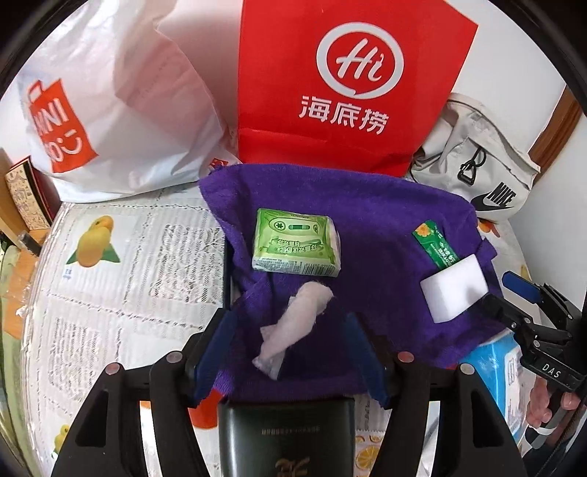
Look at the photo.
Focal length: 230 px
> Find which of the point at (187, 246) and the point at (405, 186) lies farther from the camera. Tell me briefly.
The point at (405, 186), by depth.
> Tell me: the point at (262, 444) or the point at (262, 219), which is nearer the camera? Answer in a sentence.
The point at (262, 444) is the nearer one.
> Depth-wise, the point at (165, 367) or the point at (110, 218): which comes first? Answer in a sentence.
The nearer one is the point at (165, 367).
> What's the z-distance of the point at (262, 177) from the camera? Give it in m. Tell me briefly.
0.21 meters or so.
